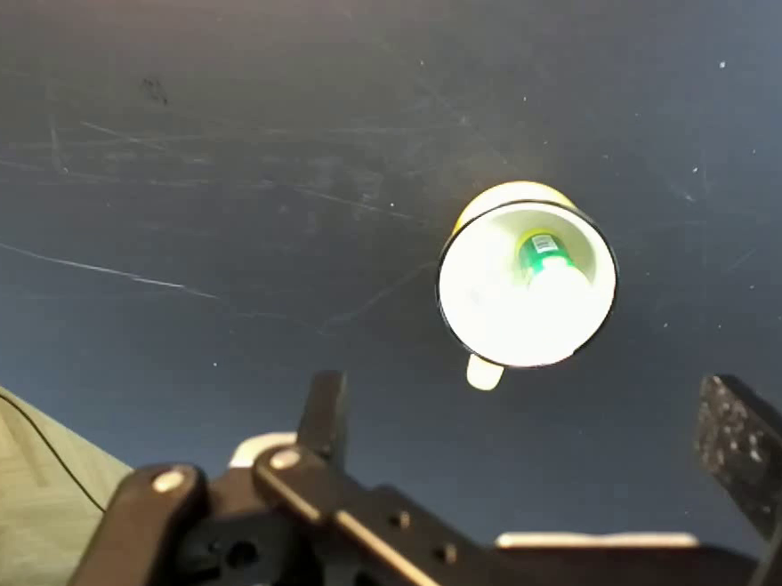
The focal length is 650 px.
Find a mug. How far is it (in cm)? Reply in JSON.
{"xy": [463, 285], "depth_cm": 35.3}
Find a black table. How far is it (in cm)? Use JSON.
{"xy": [205, 214], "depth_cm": 44.4}
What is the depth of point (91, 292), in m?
0.477
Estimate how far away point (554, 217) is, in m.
0.392
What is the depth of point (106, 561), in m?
0.089
